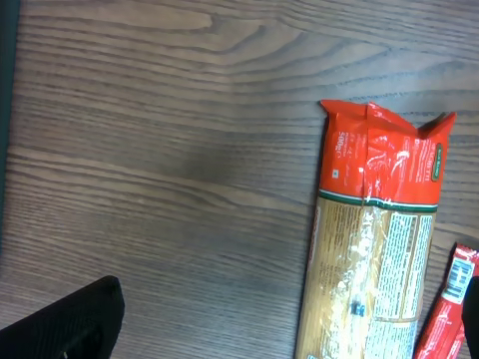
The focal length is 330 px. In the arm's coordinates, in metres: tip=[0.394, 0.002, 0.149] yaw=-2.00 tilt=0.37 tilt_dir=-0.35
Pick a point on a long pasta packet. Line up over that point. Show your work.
Long pasta packet: at (377, 250)
Going straight down, the gripper lands at: (293, 206)
Error right in the picture ≈ 0.057 m
Error up in the picture ≈ -0.023 m
Picture right, in the arm's axes = (cos(yaw), sin(yaw)) = (cos(-2.00), sin(-2.00)) = (-0.416, -0.909)
Picture up, in the arm's axes = (-sin(yaw), cos(yaw)) = (0.909, -0.416)
Move = error right × picture right + error up × picture up = 0.057 × (-0.416, -0.909) + (-0.023) × (0.909, -0.416) = (-0.045, -0.042) m
Goal = tip + move = (0.394, 0.002) + (-0.045, -0.042) = (0.349, -0.040) m
Length of the move = √((-0.045)² + (-0.042)²) = 0.062 m
Already lined up (within 0.02 m)? 0.062 ≥ 0.02, so no
